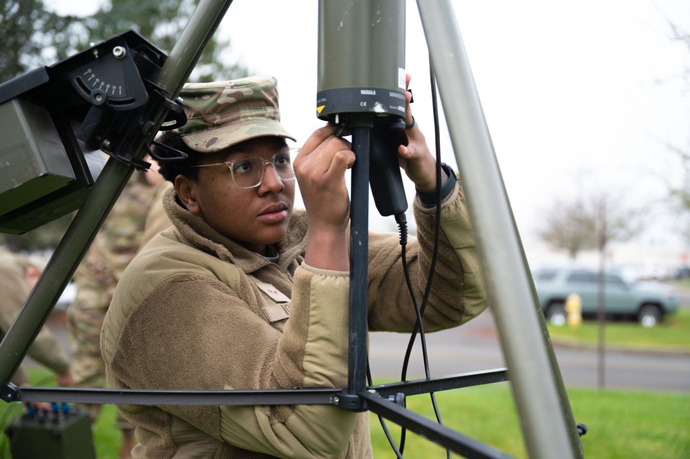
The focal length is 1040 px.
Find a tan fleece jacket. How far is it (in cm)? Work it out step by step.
Pixel: (258, 331)
Edges: (109, 378), (476, 270)
Apparent size = sqrt((476 - 109)^2 + (378 - 270)^2) = 383 px
Physical size: about 63.5 cm
Depth = focal length * physical size / apparent size = 1040 * 63.5 / 383 = 172.4 cm
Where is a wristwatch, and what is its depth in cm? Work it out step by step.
Pixel: (443, 190)
Edges: (425, 203), (454, 172)
Apparent size = sqrt((454 - 425)^2 + (203 - 172)^2) = 42 px
Physical size: about 7.5 cm
Depth = focal length * physical size / apparent size = 1040 * 7.5 / 42 = 185.7 cm
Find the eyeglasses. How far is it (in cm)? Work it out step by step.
Pixel: (257, 168)
Edges: (192, 166), (291, 165)
Apparent size = sqrt((291 - 192)^2 + (166 - 165)^2) = 99 px
Physical size: about 18.0 cm
Depth = focal length * physical size / apparent size = 1040 * 18.0 / 99 = 189.1 cm
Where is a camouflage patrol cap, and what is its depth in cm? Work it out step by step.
Pixel: (231, 112)
Edges: (177, 129), (278, 104)
Apparent size = sqrt((278 - 177)^2 + (129 - 104)^2) = 104 px
Physical size: about 18.8 cm
Depth = focal length * physical size / apparent size = 1040 * 18.8 / 104 = 188.0 cm
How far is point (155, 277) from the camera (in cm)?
175.4
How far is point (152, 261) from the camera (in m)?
1.784
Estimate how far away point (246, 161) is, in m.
1.879
